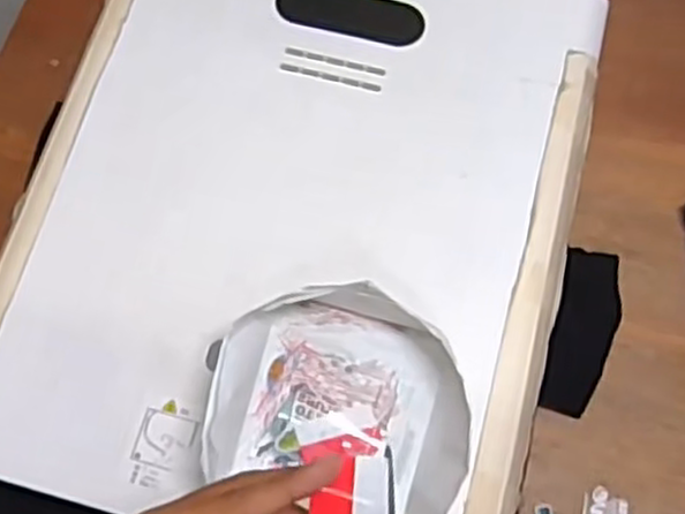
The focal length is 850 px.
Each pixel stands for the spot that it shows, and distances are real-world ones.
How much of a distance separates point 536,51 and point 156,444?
42.5cm

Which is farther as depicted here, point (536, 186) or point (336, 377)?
point (536, 186)

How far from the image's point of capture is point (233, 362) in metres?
0.55

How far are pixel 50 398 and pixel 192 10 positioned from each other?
334 millimetres

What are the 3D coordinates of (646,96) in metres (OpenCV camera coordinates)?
(0.319, -0.169, 0.914)

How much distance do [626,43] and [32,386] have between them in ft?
2.31

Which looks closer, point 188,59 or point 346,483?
point 346,483

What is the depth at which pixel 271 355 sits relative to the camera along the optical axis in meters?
0.59

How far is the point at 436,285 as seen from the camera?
2.037 ft

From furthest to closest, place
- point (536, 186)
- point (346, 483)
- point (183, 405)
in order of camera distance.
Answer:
point (536, 186) > point (183, 405) > point (346, 483)

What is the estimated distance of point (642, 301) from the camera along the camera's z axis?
0.80 meters

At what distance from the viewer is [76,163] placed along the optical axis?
2.129ft

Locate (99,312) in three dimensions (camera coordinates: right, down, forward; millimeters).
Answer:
(-176, 41, 609)

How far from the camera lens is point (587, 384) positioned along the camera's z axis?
30.22 inches

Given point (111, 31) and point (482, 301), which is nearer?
point (482, 301)

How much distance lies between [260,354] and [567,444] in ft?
1.07

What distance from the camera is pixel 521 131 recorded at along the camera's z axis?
0.67 metres

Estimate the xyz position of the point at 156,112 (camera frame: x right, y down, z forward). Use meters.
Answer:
(-0.148, -0.115, 0.670)

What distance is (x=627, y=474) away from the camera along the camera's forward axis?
75.7 centimetres

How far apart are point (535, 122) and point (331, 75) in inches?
6.48

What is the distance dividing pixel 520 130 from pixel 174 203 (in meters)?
0.27

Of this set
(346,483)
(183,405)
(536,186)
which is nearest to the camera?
(346,483)

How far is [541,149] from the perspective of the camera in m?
0.66
